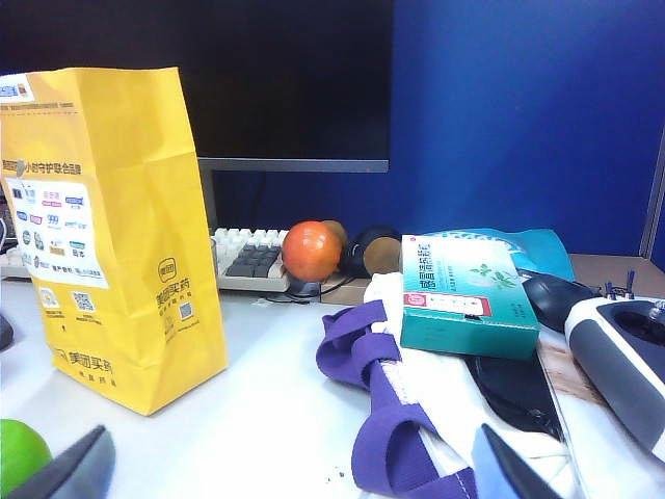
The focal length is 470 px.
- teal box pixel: (468, 296)
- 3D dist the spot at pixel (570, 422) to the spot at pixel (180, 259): 32.2 centimeters
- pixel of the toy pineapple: Not visible
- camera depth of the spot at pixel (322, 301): 61.1 centimeters
